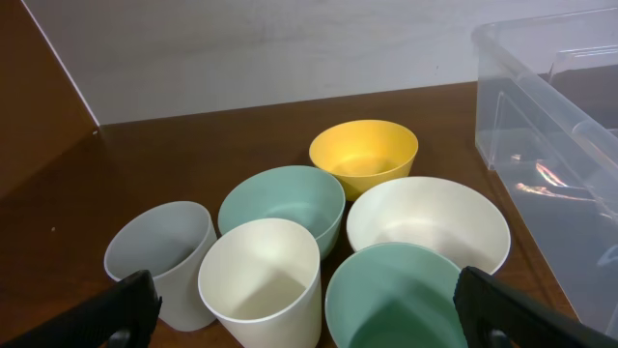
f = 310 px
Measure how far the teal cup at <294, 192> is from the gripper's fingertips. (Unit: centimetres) Roughly 25.1 cm.
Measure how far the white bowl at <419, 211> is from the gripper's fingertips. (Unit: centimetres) Roughly 22.6 cm.
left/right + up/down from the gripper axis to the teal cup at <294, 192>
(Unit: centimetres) Left 1.7 cm, down 9.7 cm.
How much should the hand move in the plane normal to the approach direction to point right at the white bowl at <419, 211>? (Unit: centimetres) Right 10.4 cm, down 8.9 cm.
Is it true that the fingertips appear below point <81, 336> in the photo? No.
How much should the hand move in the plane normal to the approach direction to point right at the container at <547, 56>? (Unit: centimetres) Right 26.4 cm, up 3.9 cm.
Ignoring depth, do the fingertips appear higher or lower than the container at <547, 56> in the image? Lower.
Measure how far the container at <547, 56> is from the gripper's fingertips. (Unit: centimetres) Roughly 39.9 cm.
